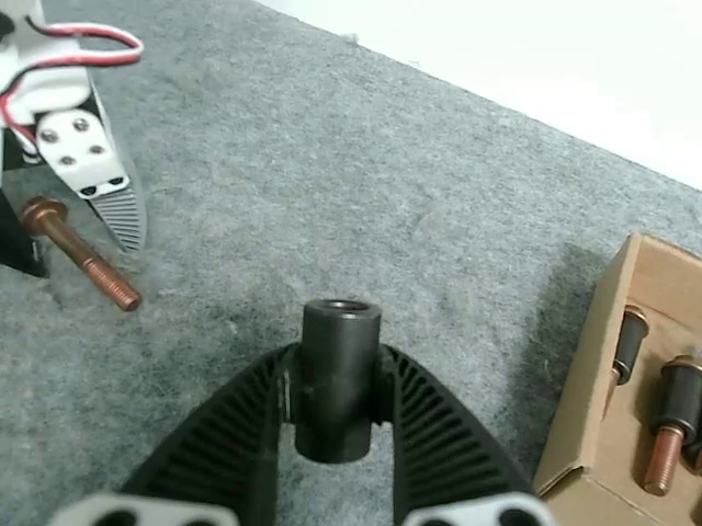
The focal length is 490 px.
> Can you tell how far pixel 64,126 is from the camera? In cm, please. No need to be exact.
17 centimetres
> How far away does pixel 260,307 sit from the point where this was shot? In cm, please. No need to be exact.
23 centimetres
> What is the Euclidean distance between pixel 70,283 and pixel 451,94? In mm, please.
318 millimetres
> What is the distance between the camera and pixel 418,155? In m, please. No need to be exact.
0.34 metres
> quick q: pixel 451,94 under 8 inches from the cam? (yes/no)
no
